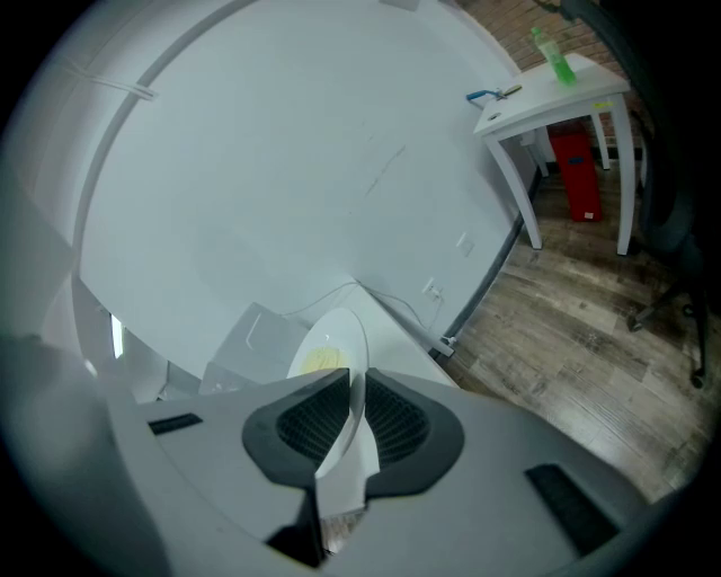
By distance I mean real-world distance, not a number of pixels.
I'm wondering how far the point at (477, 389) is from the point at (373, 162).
45.6 inches.

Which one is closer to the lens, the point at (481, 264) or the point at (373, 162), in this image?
The point at (373, 162).

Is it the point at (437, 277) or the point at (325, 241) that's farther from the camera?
The point at (437, 277).

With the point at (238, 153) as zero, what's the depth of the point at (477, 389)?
11.5 inches.

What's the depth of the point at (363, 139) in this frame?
20.3 inches.

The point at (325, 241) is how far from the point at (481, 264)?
35.2 inches.

